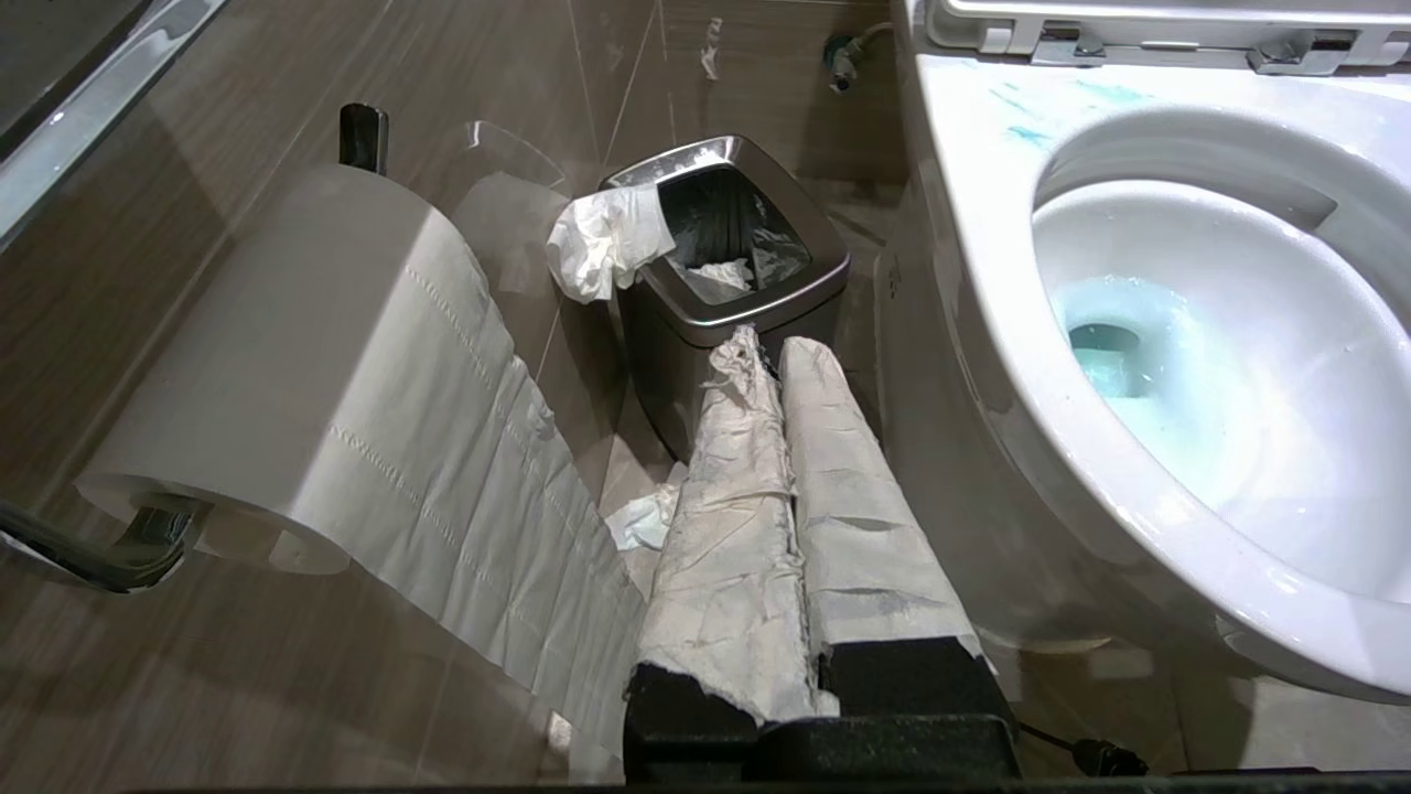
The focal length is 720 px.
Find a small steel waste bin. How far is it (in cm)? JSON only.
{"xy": [746, 222], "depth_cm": 73.0}
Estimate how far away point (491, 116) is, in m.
0.45
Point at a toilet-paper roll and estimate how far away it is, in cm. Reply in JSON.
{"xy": [335, 409], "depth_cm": 18.4}
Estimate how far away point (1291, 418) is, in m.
0.53
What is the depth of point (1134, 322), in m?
0.64
